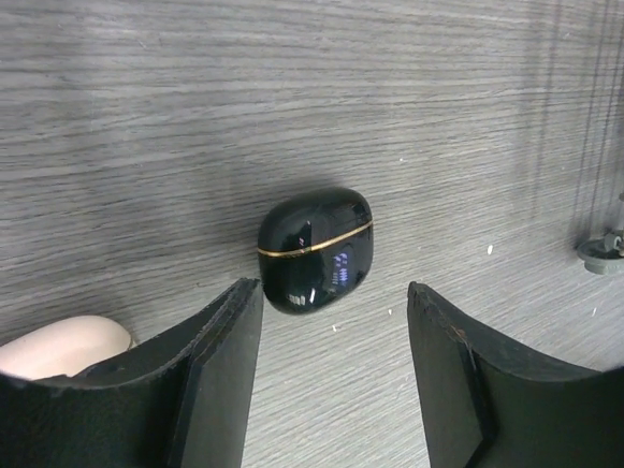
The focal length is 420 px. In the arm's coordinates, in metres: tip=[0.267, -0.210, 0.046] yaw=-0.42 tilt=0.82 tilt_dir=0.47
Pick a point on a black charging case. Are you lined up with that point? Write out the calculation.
Black charging case: at (316, 236)
Going straight down, the gripper lands at: (328, 285)
Offset right in the picture ≈ -0.004 m
Offset up in the picture ≈ 0.018 m
Picture right, in the arm's axes = (cos(yaw), sin(yaw)) = (cos(-0.42), sin(-0.42)) = (0.913, -0.408)
Picture up, in the arm's axes = (-sin(yaw), cos(yaw)) = (0.408, 0.913)
Move = offset right × picture right + offset up × picture up = -0.004 × (0.913, -0.408) + 0.018 × (0.408, 0.913) = (0.004, 0.018) m
Goal = tip + move = (0.267, -0.210) + (0.004, 0.018) = (0.271, -0.192) m
Distance to move = √(0.004² + 0.018²) = 0.018 m
Lined up (within 0.02 m)? 0.018 < 0.02, so yes
